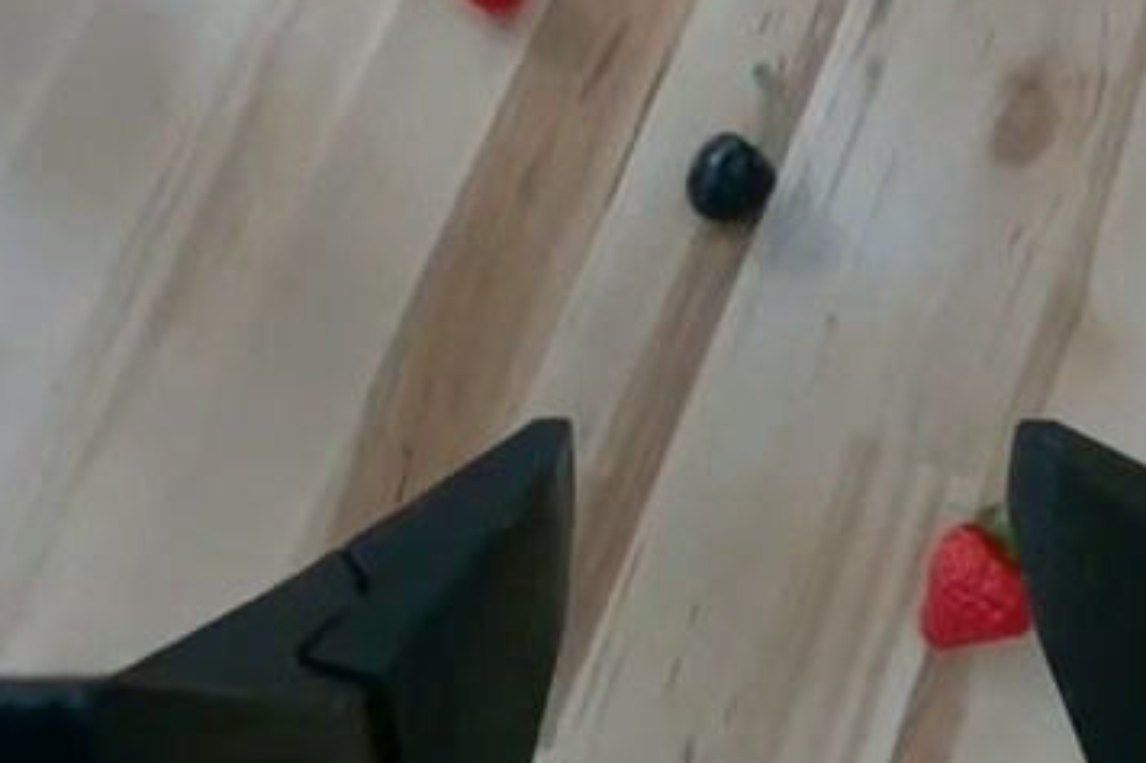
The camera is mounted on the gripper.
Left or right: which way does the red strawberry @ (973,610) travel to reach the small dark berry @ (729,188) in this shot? left
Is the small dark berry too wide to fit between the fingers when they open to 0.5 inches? yes
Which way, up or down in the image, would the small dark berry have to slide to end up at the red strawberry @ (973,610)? down
